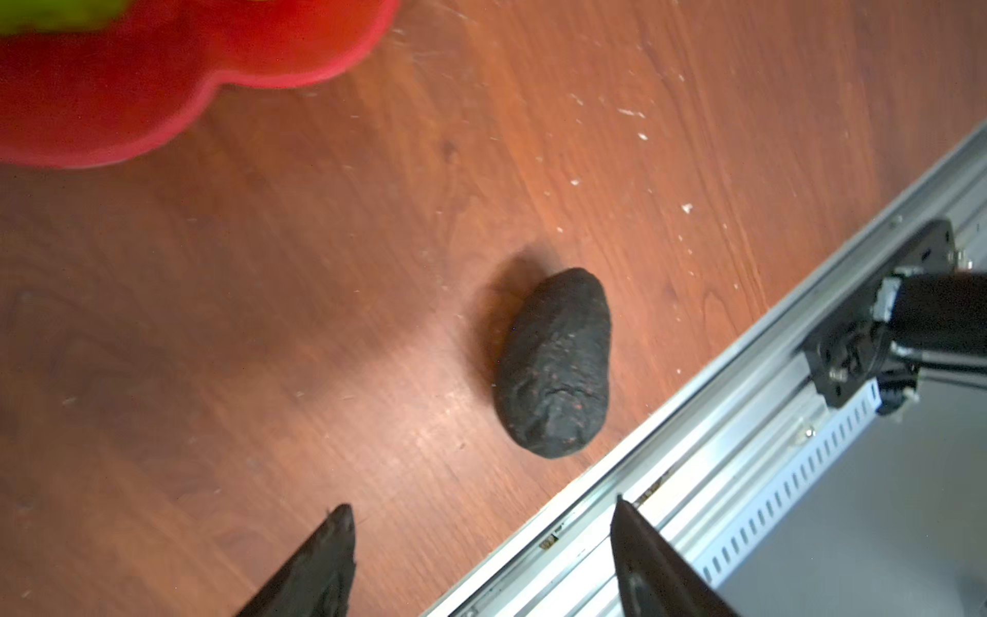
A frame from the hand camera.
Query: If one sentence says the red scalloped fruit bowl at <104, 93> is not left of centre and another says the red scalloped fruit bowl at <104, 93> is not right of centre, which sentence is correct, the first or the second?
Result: the second
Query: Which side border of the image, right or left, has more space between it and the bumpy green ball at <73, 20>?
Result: right
